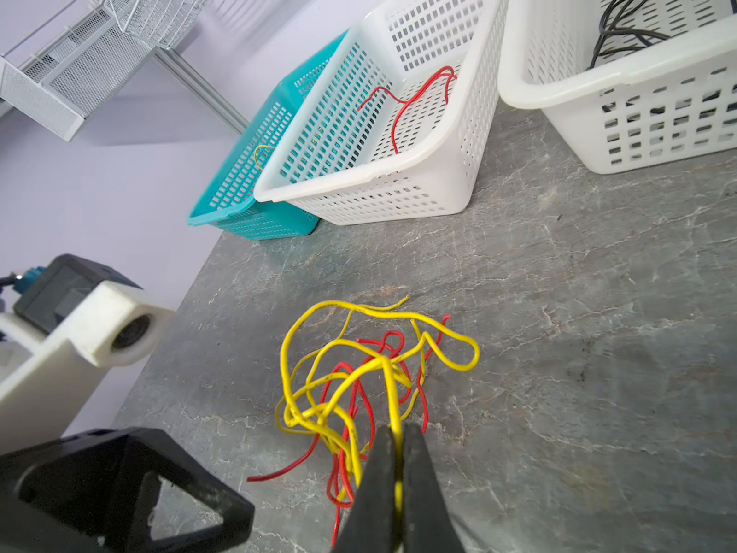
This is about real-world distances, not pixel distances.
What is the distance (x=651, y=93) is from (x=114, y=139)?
87.2cm

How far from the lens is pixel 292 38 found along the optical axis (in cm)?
60.9

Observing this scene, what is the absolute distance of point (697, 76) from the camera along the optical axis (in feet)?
0.418

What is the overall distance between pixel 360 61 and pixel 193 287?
0.542m

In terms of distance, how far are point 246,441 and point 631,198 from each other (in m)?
0.404

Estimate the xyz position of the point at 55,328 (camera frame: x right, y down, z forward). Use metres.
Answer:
(-0.131, 0.020, 0.145)

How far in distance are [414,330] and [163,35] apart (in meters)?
0.636

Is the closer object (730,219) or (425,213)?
(730,219)

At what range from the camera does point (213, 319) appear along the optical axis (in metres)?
0.554

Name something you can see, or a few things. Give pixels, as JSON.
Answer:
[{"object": "yellow strand", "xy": [391, 383]}]

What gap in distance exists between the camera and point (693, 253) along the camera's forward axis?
0.163 meters

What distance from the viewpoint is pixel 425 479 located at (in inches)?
2.82

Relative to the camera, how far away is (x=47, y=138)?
2.015 feet

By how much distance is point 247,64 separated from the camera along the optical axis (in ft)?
2.297

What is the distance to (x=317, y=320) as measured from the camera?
1.198ft

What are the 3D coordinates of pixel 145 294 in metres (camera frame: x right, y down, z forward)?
(-0.109, 0.008, 0.165)

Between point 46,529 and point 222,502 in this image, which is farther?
point 222,502

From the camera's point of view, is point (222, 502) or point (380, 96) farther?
point (380, 96)
